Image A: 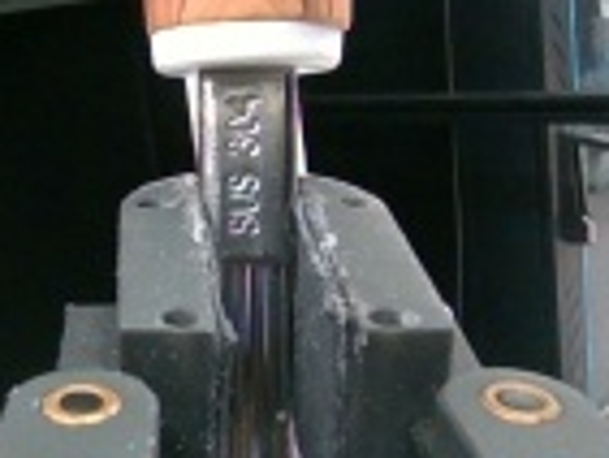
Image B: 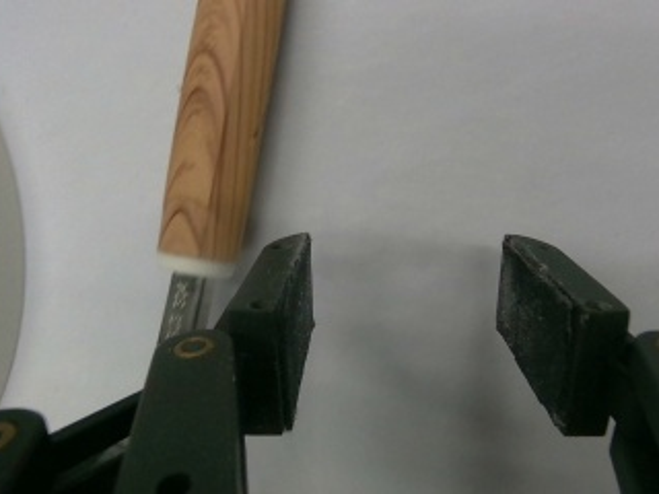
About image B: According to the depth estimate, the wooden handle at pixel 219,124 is 0.11 m from the camera.
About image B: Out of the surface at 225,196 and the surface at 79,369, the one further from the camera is the surface at 79,369.
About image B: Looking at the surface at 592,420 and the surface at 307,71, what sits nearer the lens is the surface at 592,420.
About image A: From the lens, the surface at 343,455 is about 0.08 m away.
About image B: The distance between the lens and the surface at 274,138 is 0.12 m.
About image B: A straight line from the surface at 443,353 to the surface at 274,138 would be 0.07 m long.
